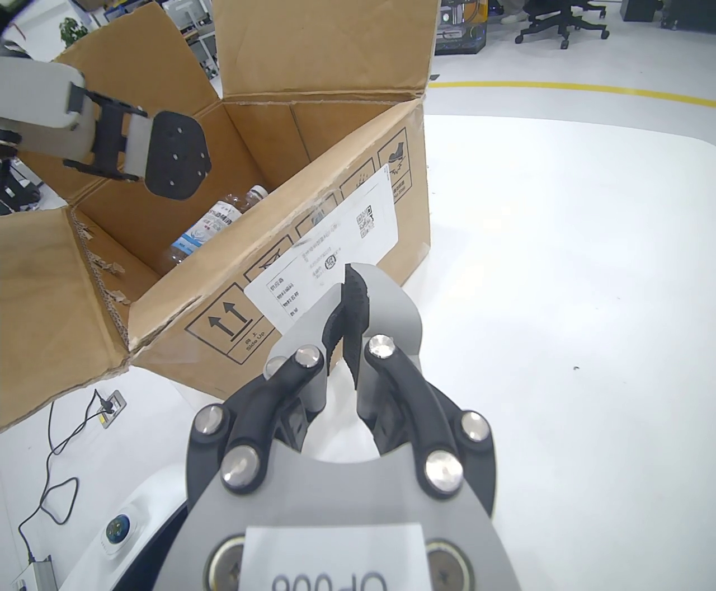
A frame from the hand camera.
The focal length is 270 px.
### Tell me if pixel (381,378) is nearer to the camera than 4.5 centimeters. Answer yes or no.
No

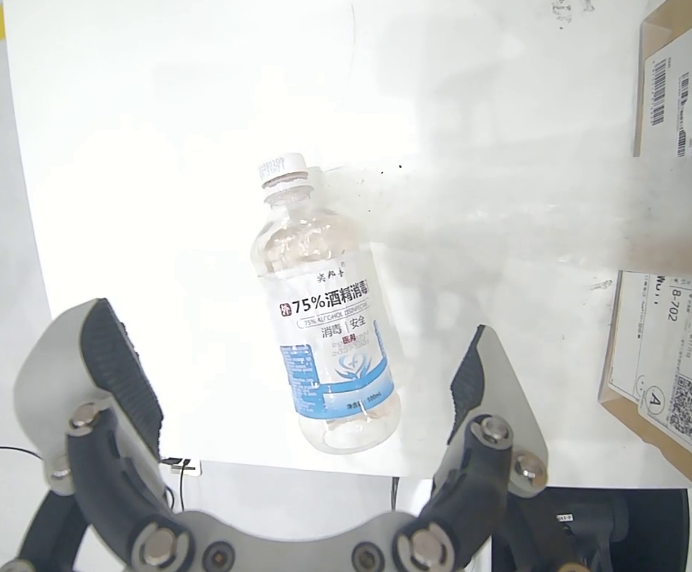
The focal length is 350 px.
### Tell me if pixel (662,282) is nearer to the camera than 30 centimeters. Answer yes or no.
Yes

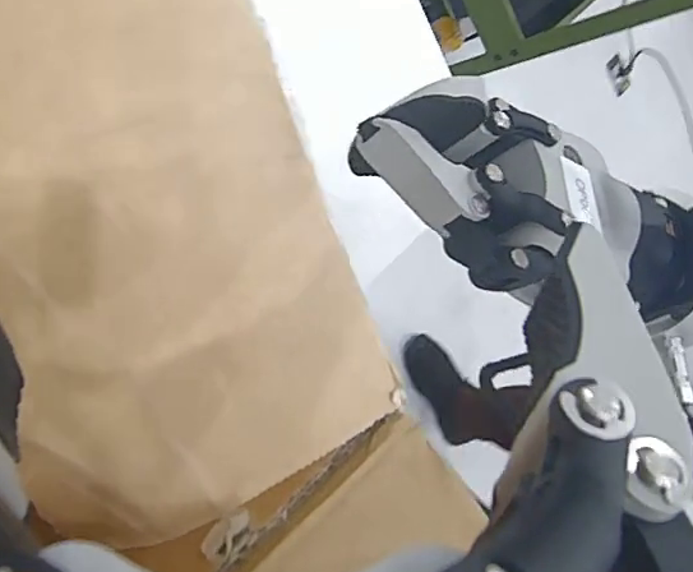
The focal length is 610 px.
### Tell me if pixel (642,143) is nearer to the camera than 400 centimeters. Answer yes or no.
Yes

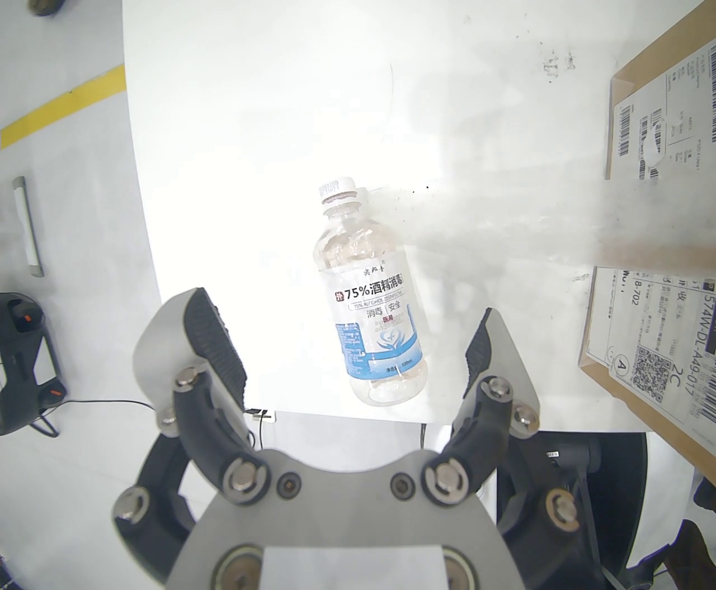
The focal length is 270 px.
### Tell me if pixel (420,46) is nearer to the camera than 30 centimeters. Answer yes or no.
Yes

